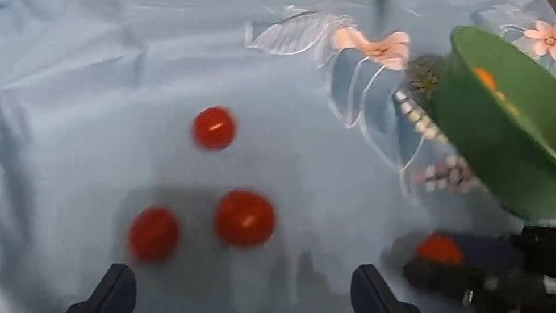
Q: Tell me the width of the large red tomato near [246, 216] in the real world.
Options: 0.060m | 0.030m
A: 0.030m
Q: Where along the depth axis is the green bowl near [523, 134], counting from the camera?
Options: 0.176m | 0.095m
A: 0.176m
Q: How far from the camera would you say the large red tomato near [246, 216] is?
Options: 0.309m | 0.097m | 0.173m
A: 0.173m
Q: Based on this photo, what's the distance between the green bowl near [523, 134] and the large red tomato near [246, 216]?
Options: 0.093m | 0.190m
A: 0.190m
